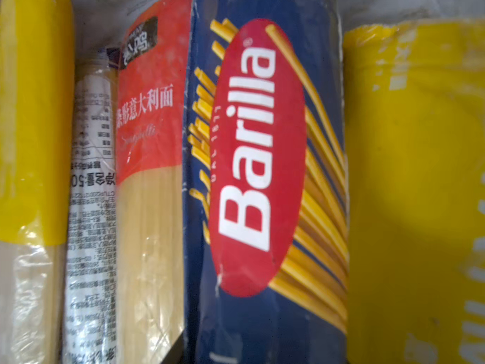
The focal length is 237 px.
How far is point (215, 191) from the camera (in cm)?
7.1
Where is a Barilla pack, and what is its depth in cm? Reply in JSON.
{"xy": [261, 173], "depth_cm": 6.7}
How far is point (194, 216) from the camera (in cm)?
7.8
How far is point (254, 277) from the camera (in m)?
0.062
